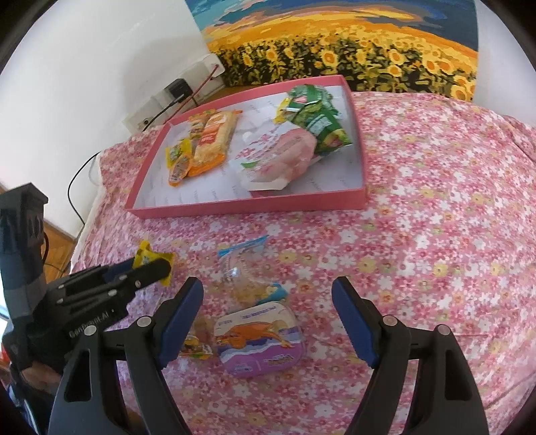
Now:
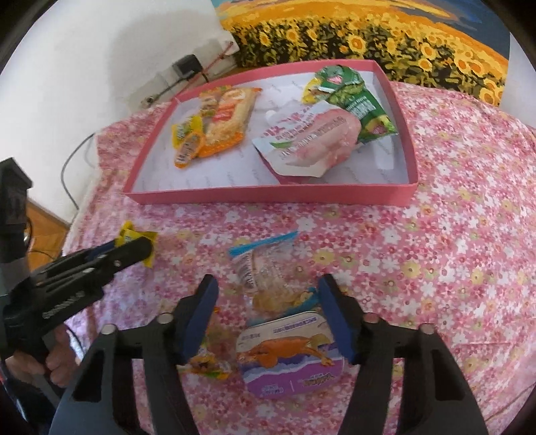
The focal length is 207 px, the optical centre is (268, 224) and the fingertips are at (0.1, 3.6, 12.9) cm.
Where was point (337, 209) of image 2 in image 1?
[300, 215]
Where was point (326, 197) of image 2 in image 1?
[288, 206]
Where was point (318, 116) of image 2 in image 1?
[282, 137]
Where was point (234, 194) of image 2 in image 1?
[216, 208]
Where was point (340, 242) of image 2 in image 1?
[302, 244]
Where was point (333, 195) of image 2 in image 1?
[294, 204]
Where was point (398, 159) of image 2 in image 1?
[358, 167]
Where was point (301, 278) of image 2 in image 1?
[268, 274]
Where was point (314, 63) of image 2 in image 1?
[287, 83]
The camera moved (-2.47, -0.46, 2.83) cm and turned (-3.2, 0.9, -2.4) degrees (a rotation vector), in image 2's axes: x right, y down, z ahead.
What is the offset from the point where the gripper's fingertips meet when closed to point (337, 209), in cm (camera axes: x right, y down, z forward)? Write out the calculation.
In image 1: (300, 215)
Lens distortion: small
Corrected for the turn = (300, 215) rotated by (3.2, -0.9, 2.4) degrees = (297, 205)
Disparity in x = 297 - 337 = -40 px
Pixels from centre = 297 - 268 = 29 px
Depth = (focal length * move right - pixels from centre * move ahead) / disparity = (207 * (-2.47) - 29 * 2.83) / (-40) = (-511.29 - 82.07) / (-40) = -593.36 / (-40) = 14.8 cm
Right of the camera ≈ 5.1 cm
Down from the camera ≈ -1.1 cm
Offset = (right, down, depth) - fingertips = (5.1, -1.1, 14.8) - (0.1, 3.6, 12.9) = (5.0, -4.7, 1.9) cm
Between the fingers? no
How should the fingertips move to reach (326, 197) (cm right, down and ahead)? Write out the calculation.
In image 1: (288, 206)
Lens distortion: small
Corrected for the turn = (288, 206) rotated by (3.2, -0.9, 2.4) degrees = (286, 195)
Disparity in x = 286 - 326 = -40 px
Pixels from centre = 286 - 268 = 18 px
Depth = (focal length * move right - pixels from centre * move ahead) / disparity = (207 * (-2.47) - 18 * 2.83) / (-40) = (-511.29 - 50.94) / (-40) = -562.23 / (-40) = 14.1 cm
Right of the camera ≈ 4.1 cm
Down from the camera ≈ -1.9 cm
Offset = (right, down, depth) - fingertips = (4.1, -1.9, 14.1) - (0.1, 3.6, 12.9) = (4.0, -5.5, 1.2) cm
Between the fingers? no
